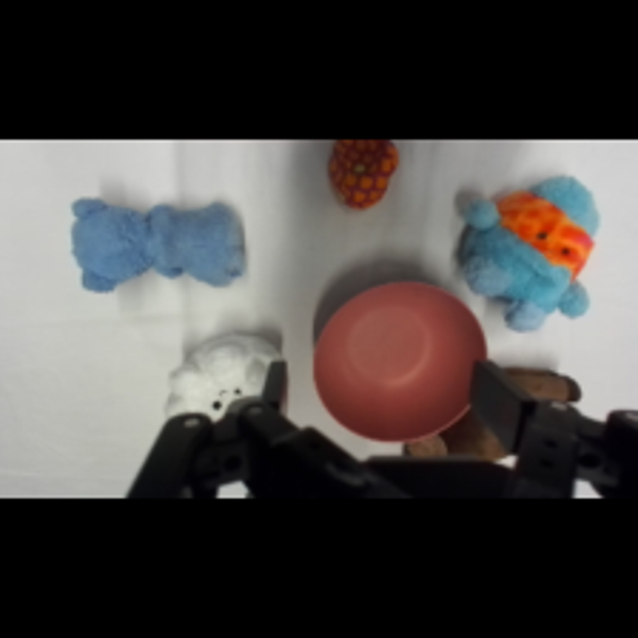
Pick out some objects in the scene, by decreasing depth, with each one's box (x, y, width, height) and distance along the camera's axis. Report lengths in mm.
red bowl: [313, 282, 174, 159]; 410 mm
brown plush toy: [404, 367, 177, 94]; 394 mm
white plush toy: [165, 333, 117, 89]; 349 mm
blue plush toy: [461, 177, 137, 156]; 317 mm
blue plush toy: [71, 199, 174, 94]; 307 mm

